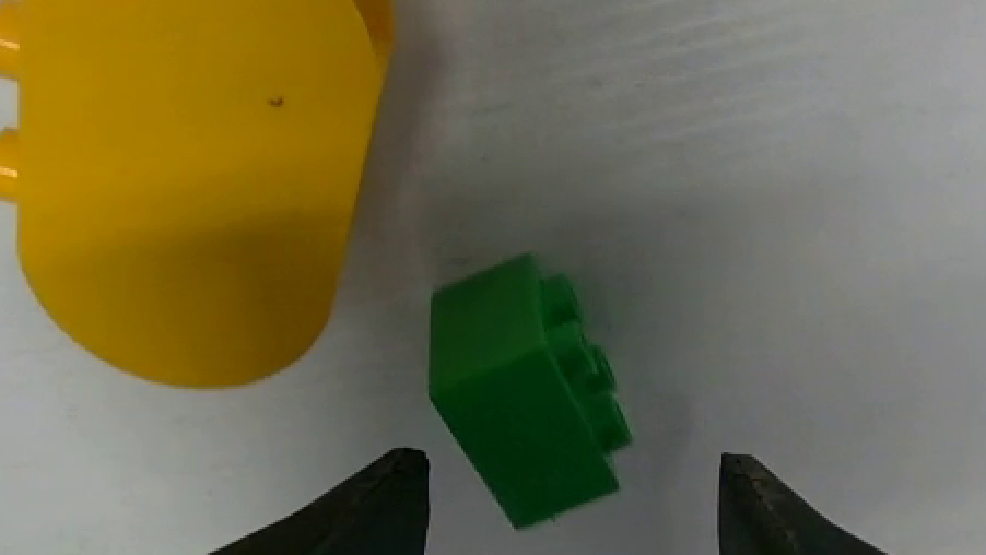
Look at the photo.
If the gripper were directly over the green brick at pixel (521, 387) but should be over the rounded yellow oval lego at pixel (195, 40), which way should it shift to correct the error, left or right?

left

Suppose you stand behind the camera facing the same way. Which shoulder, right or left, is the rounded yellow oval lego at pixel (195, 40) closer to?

left

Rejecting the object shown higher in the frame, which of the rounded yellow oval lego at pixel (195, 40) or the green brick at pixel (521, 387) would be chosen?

the green brick

